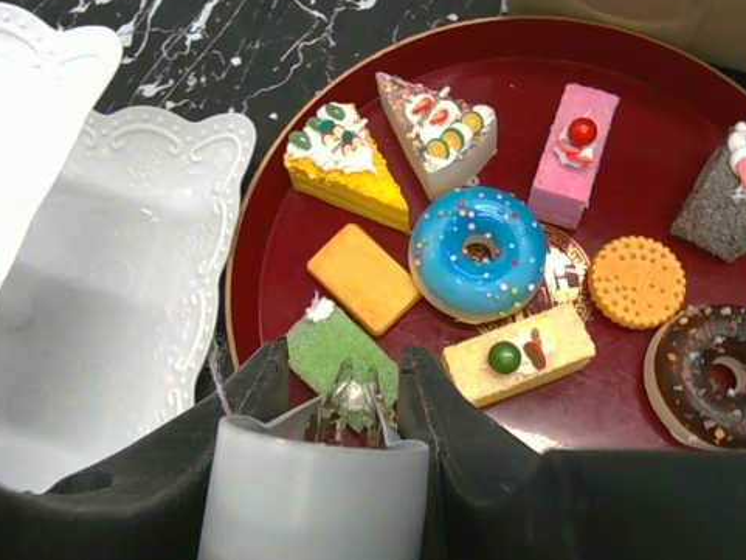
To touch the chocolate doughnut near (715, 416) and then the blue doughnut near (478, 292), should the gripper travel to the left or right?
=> Left
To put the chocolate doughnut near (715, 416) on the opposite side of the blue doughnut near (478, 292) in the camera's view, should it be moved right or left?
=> Left
